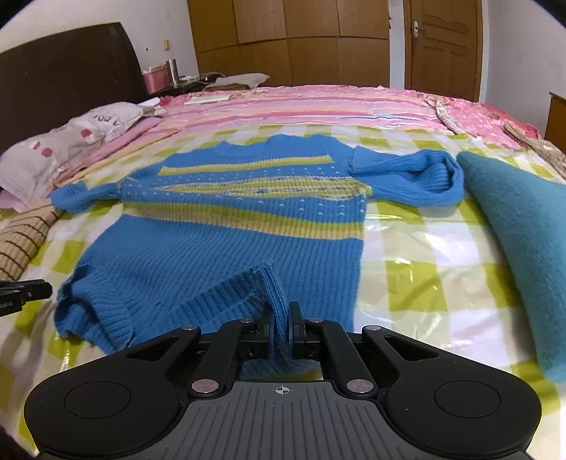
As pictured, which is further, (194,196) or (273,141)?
(273,141)

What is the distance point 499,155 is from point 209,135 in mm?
685

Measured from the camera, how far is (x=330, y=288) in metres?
0.20

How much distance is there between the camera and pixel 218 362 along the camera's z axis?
0.07 meters

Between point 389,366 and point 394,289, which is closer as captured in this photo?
point 389,366

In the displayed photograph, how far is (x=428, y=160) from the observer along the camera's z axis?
0.30 metres

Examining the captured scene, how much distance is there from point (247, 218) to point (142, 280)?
0.12 m

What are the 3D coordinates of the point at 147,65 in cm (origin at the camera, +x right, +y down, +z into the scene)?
(-93.2, -122.2, 131.8)

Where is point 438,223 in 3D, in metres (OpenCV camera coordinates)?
(0.174, -0.024, 0.261)

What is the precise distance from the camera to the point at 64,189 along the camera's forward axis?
36.5 centimetres

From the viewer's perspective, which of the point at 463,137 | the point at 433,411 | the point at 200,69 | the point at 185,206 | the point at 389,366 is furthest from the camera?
the point at 200,69

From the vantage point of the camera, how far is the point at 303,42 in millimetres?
1653

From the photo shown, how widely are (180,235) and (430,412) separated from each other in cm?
28.0

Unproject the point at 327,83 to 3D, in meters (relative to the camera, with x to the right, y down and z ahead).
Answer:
(0.363, -1.338, 1.876)

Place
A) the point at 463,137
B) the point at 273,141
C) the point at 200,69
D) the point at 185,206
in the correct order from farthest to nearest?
1. the point at 200,69
2. the point at 463,137
3. the point at 273,141
4. the point at 185,206

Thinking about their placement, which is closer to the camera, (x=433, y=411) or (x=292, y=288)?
(x=433, y=411)

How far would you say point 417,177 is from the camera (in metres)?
0.31

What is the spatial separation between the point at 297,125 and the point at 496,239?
1.500 ft

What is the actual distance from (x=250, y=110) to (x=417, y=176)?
2.047ft

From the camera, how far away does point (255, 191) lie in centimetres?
31.9

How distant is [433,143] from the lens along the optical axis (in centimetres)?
43.5

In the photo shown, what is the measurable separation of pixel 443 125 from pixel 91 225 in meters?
0.79

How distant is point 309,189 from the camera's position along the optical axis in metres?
0.31
